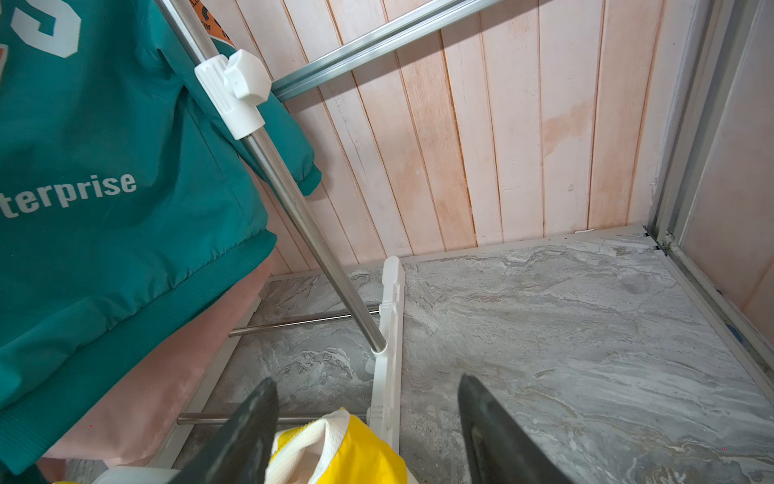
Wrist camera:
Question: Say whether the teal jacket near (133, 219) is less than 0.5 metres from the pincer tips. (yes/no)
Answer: Yes

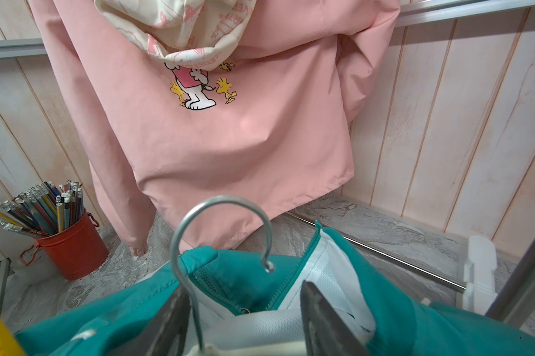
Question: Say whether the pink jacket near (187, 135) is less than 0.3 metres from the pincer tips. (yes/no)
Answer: Yes

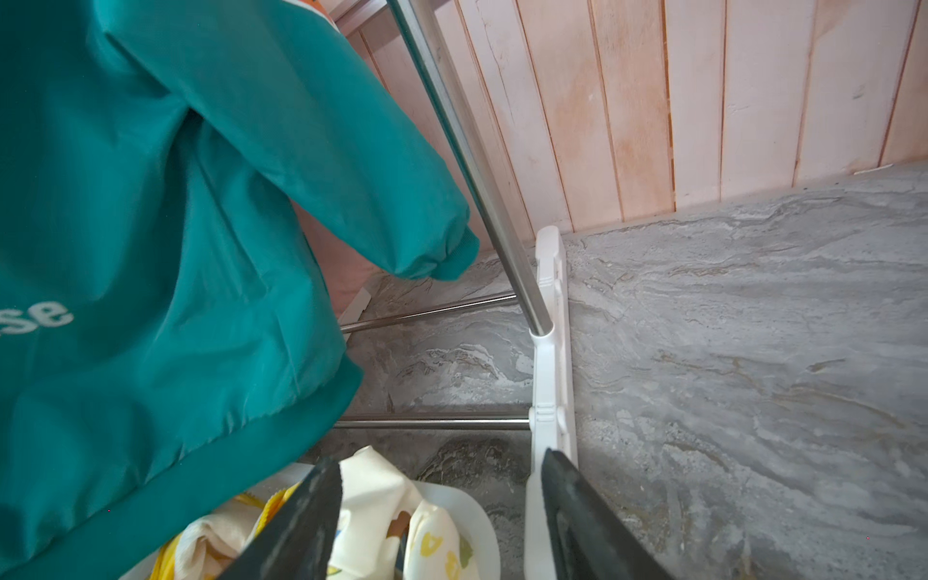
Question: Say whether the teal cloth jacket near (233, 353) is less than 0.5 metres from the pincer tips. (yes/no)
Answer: Yes

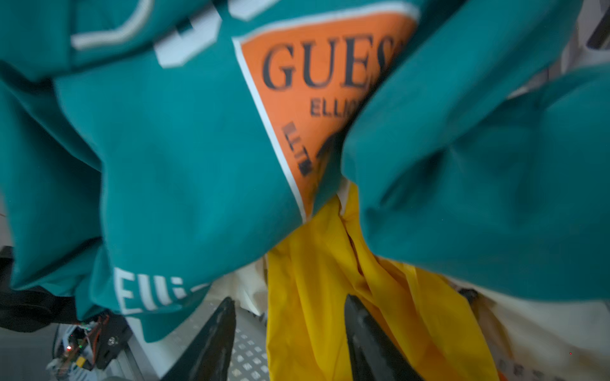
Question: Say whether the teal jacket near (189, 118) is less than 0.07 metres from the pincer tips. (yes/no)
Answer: No

